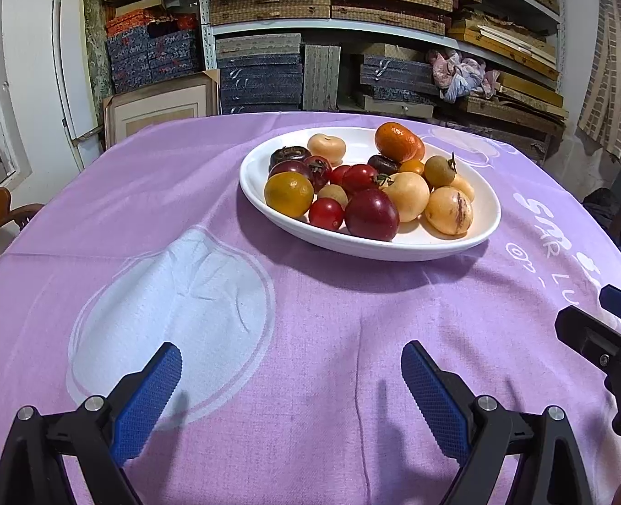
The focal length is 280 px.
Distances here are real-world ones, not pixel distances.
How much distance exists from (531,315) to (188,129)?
62.4 cm

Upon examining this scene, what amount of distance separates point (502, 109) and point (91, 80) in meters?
2.082

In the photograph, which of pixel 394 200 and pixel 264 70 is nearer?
pixel 394 200

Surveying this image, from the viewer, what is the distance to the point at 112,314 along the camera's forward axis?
151mm

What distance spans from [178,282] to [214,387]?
3.24 inches

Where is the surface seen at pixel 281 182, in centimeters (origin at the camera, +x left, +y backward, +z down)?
(2.1, -20.5, -5.3)

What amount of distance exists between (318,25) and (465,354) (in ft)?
4.395

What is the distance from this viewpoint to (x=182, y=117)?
3.663 ft

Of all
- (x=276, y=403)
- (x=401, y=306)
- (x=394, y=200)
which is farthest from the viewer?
(x=394, y=200)

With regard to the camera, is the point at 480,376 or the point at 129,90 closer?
the point at 480,376

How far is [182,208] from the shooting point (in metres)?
0.271

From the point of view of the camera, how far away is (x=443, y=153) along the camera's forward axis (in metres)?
0.317

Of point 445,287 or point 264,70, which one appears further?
point 264,70

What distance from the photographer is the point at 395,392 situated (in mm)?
134

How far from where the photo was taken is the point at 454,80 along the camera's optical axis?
3.239ft

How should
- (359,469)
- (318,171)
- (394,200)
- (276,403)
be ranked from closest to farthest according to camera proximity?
(359,469) → (276,403) → (394,200) → (318,171)

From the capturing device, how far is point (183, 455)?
0.102 metres

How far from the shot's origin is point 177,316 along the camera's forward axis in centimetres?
16.7

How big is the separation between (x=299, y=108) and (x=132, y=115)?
0.847 metres

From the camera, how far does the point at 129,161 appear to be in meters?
0.397

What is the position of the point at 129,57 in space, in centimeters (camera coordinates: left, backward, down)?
(93.7, -99.7, -106.5)

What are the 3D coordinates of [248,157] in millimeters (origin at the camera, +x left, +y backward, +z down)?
(61, -270, -97)

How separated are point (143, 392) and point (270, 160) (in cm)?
26.1
